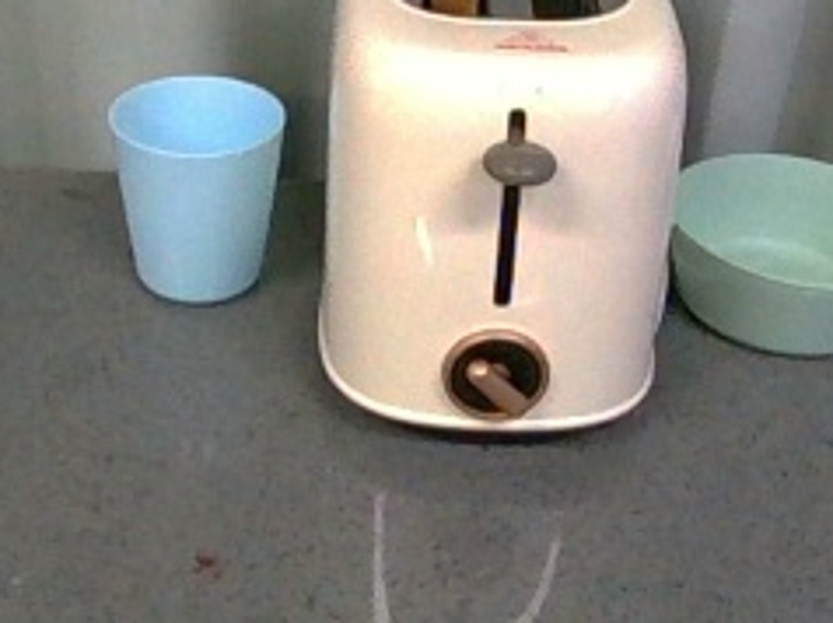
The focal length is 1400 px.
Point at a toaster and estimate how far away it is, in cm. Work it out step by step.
Position in the image: (505, 138)
Edge pixels: (331, 150), (677, 167)
Size in pixels = √((677 - 331)² + (167 - 150)²) = 346 px
Actual size ≈ 12.5 cm
Depth = focal length · actual size / size in pixels = 1400 · 12.5 / 346 = 50.6 cm
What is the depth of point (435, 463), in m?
0.551
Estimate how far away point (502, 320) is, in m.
0.517
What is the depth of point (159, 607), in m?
0.480
